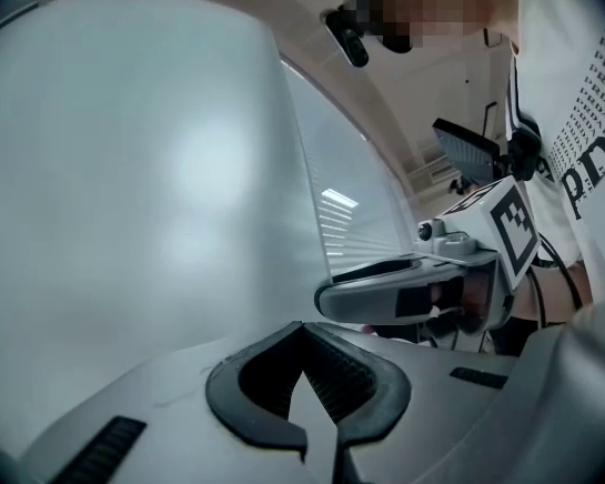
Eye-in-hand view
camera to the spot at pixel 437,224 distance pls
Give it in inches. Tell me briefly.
The camera is separated from the spot at pixel 437,224 by 5.4 in.
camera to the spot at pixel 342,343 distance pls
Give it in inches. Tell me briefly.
The camera is separated from the spot at pixel 342,343 by 2.8 in.
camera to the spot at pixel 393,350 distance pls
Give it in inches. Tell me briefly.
The camera is separated from the spot at pixel 393,350 by 2.3 in.
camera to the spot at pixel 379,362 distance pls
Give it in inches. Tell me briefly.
The camera is separated from the spot at pixel 379,362 by 2.0 in.
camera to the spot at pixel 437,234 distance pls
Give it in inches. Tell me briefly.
The camera is separated from the spot at pixel 437,234 by 5.3 in.
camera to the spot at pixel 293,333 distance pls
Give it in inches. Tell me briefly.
The camera is separated from the spot at pixel 293,333 by 3.5 in.
